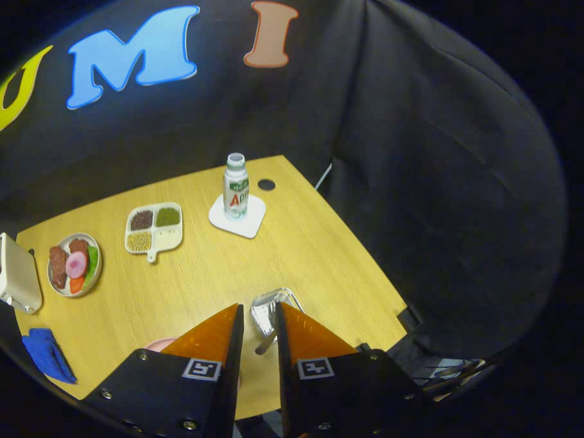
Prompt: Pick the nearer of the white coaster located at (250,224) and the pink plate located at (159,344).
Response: the pink plate

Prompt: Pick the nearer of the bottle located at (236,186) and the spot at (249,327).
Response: the spot at (249,327)

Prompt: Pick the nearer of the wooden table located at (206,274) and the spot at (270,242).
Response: the wooden table located at (206,274)

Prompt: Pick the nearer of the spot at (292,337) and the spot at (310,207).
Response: the spot at (292,337)

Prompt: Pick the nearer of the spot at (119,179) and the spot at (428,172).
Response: the spot at (119,179)

